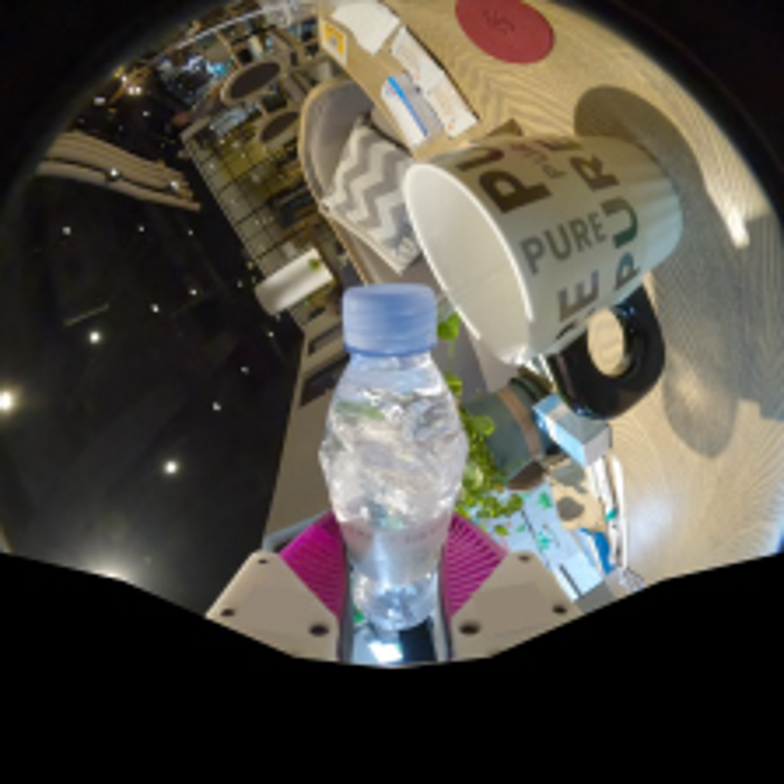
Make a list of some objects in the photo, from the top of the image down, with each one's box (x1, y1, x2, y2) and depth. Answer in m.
gray zigzag pillow: [322, 119, 420, 273]; 0.900 m
white mug: [402, 136, 682, 420]; 0.068 m
green potted plant: [438, 312, 556, 518]; 0.397 m
small light blue box: [532, 396, 612, 466]; 0.274 m

